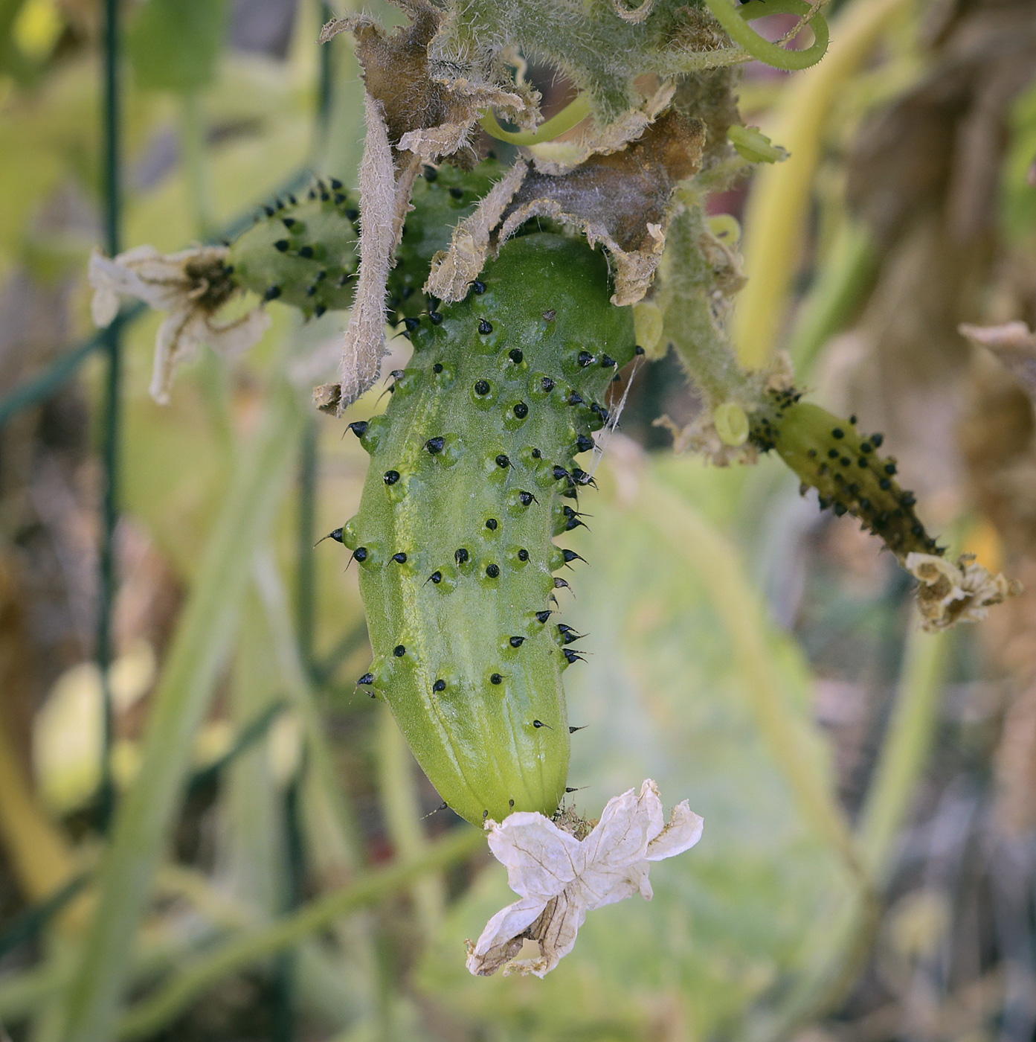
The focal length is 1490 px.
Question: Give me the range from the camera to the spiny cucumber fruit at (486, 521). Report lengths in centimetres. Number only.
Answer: 18

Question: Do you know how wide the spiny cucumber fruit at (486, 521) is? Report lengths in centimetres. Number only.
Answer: 3

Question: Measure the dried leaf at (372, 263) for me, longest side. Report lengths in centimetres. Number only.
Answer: 4

